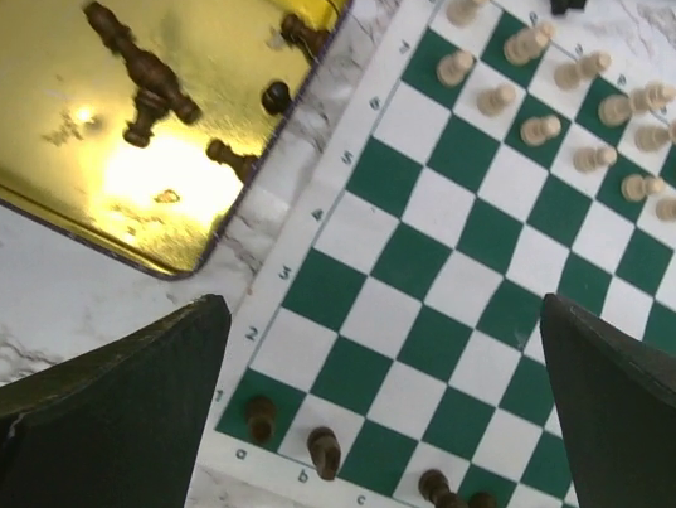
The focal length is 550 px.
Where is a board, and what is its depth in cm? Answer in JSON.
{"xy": [450, 223], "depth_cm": 32.6}
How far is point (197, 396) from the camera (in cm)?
12.5
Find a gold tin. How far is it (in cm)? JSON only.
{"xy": [1, 86], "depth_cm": 25.9}
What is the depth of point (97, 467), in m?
0.085
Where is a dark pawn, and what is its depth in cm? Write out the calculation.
Pixel: (150, 105)
Edge pixels: (131, 144), (156, 95)
Size in the image = sqrt((156 - 131)**2 + (144 - 95)**2) = 55 px
True size ~ 2.9 cm
Distance = focal length * true size / size in the image = 550 * 2.9 / 55 = 29.0 cm
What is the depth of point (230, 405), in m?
0.294
